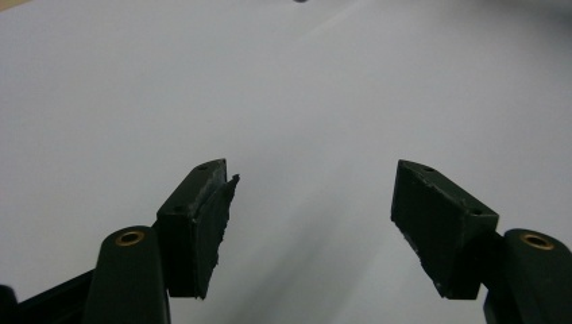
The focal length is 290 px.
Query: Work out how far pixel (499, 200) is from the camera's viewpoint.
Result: 19.0 cm.
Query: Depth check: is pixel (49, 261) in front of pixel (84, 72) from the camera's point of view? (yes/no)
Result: Yes.
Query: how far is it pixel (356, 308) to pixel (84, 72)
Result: 26.4 cm.
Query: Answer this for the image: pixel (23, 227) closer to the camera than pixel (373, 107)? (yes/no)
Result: Yes.
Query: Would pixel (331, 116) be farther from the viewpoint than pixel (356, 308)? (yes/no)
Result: Yes.
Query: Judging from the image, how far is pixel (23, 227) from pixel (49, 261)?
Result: 2.9 cm.
